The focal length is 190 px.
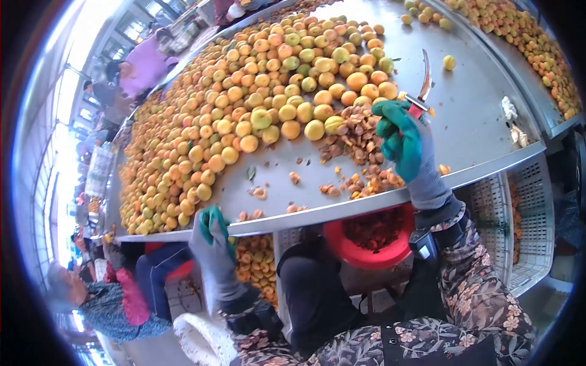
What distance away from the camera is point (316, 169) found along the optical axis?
41.1 centimetres

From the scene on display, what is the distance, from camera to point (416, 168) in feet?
0.707

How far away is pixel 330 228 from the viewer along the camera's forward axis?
53.0cm

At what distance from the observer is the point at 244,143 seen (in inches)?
17.57

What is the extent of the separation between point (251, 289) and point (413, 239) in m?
0.275

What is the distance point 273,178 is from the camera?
1.448 feet

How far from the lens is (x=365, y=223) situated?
63.5 cm

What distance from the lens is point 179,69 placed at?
0.887 meters

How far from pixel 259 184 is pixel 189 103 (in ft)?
1.419

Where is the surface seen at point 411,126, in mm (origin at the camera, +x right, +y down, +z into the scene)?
(133, -68, 205)

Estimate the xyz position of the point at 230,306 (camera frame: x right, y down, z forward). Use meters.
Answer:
(-0.118, 0.198, 0.232)

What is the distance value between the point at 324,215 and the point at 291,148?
0.190 meters

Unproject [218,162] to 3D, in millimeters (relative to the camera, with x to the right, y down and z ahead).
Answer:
(-234, -48, 467)

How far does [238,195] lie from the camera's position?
1.509 feet

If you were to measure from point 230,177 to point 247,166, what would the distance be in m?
0.064

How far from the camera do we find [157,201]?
51.0cm
